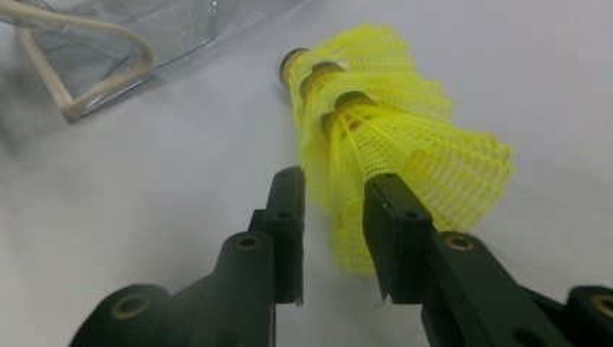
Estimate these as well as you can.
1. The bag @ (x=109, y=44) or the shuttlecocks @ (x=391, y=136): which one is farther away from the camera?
The bag sits farther back.
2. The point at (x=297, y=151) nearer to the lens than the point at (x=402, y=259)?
no
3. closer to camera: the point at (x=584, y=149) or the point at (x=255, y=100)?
The point at (x=584, y=149) is closest.
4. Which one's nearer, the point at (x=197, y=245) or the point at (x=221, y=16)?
The point at (x=197, y=245), it seems.
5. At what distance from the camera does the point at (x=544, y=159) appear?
0.14 m, roughly.
